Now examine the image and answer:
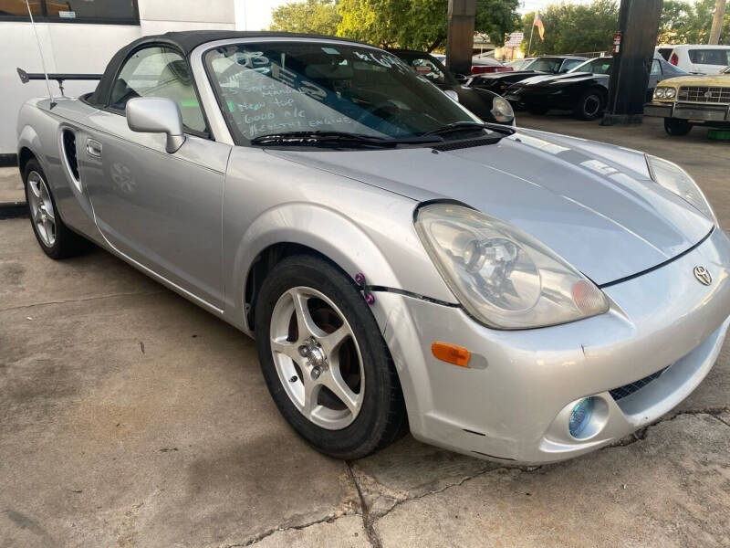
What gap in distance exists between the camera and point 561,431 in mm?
1640

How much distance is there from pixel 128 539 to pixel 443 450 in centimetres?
108

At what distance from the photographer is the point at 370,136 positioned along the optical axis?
245 centimetres

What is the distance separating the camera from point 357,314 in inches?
70.4

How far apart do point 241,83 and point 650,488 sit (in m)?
2.14

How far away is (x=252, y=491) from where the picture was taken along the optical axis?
195 cm

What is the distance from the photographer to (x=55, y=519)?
6.00 feet

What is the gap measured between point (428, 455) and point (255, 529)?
665 millimetres

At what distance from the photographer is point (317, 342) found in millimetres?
2059

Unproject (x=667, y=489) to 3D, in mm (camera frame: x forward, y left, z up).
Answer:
(1956, -978, -695)

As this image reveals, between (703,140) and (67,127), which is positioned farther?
(703,140)

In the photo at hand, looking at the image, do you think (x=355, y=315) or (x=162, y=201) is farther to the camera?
(x=162, y=201)

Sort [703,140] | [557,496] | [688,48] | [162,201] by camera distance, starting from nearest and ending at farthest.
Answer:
1. [557,496]
2. [162,201]
3. [703,140]
4. [688,48]

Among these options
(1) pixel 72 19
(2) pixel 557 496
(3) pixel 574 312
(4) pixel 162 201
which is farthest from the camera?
(1) pixel 72 19

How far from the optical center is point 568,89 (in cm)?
1305

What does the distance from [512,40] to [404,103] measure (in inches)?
978

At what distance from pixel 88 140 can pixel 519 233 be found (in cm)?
242

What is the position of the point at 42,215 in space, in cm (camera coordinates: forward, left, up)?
(402, 215, 39)

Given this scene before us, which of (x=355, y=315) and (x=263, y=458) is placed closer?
(x=355, y=315)

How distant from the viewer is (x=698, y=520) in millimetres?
1822

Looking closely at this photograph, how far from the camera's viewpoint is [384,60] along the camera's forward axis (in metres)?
3.15

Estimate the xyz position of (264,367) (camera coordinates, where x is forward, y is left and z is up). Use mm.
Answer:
(2293, 382, -355)

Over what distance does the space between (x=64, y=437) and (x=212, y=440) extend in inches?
21.4
